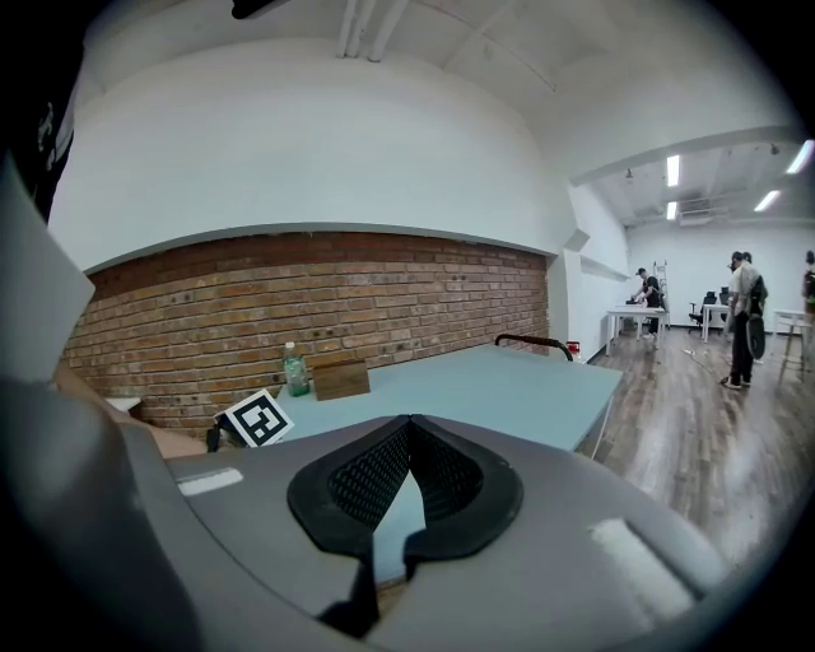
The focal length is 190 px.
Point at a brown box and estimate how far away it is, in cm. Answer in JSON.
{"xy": [340, 378], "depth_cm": 61.3}
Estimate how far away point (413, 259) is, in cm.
96.9
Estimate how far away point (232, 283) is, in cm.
63.6
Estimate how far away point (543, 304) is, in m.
1.49
